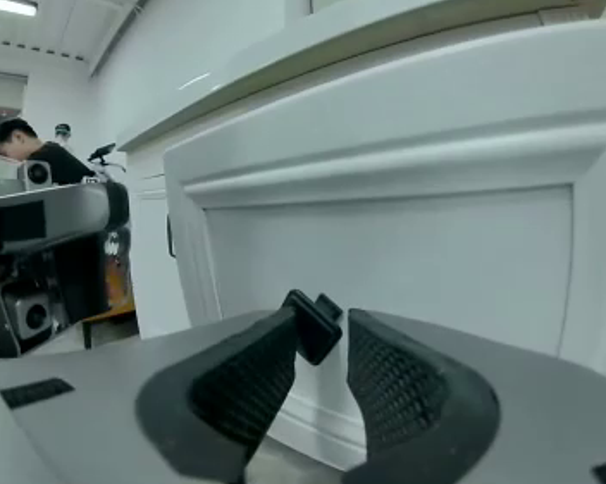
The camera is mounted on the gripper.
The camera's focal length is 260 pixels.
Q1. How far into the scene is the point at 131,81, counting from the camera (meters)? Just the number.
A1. 1.89

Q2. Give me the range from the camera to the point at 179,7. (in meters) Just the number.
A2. 1.32

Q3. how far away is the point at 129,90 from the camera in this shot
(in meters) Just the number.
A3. 1.91

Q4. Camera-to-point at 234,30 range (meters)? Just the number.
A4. 0.99

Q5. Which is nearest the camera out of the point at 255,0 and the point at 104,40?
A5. point at 255,0

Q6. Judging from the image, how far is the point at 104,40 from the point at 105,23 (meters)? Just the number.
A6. 0.39

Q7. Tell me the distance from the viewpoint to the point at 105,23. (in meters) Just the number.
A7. 1.95

